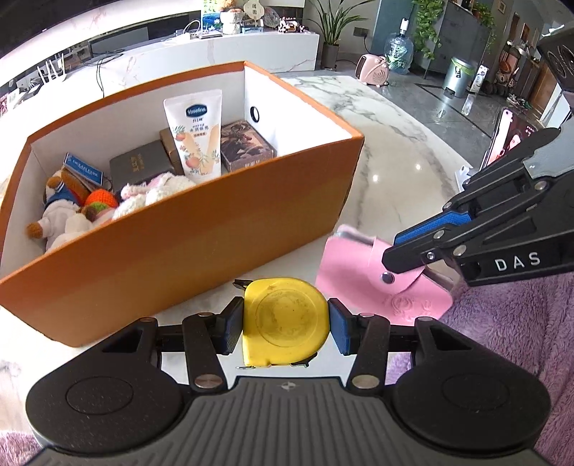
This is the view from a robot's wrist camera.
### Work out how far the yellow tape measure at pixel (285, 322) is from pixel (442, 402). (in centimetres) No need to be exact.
About 10 centimetres apart.

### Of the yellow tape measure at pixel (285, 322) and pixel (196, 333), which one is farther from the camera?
My answer is the yellow tape measure at pixel (285, 322).

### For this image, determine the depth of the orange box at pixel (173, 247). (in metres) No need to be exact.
The camera is 0.16 metres from the orange box at pixel (173, 247).

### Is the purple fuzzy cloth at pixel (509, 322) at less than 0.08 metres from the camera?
no

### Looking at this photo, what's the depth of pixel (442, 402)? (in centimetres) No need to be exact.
The depth is 5 centimetres.

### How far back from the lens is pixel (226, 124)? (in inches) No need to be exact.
The camera is 14 inches from pixel (226, 124).

